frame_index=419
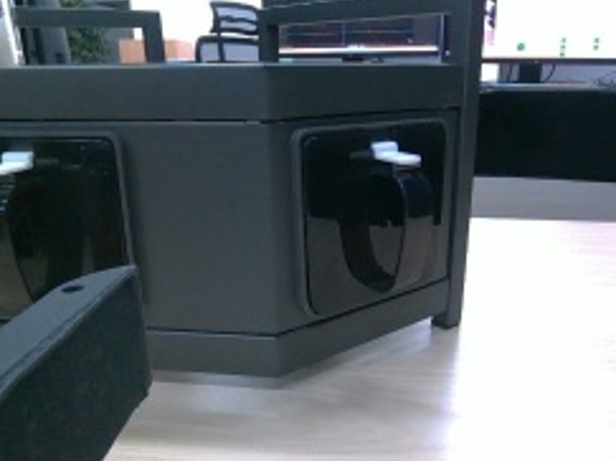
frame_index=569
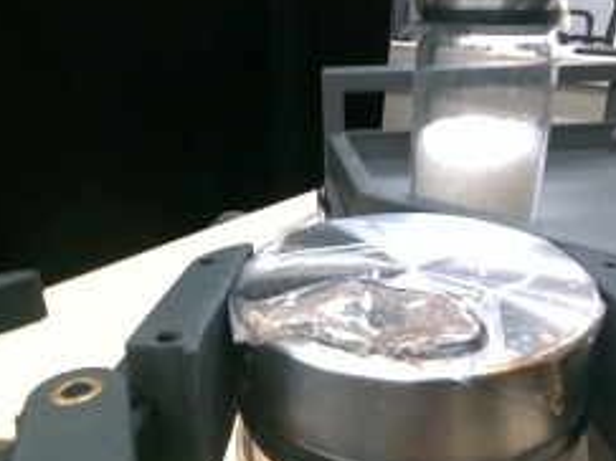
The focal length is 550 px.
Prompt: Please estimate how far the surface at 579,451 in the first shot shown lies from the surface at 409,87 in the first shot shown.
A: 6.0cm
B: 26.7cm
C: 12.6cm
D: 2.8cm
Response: C

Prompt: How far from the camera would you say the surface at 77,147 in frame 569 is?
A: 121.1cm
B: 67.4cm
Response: A

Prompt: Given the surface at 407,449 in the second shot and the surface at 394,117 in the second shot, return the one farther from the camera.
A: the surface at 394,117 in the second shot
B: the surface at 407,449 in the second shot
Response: A

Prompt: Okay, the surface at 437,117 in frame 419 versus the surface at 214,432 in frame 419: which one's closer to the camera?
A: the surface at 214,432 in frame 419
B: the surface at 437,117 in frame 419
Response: A

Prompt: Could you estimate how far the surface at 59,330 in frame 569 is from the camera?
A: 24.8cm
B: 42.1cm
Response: B

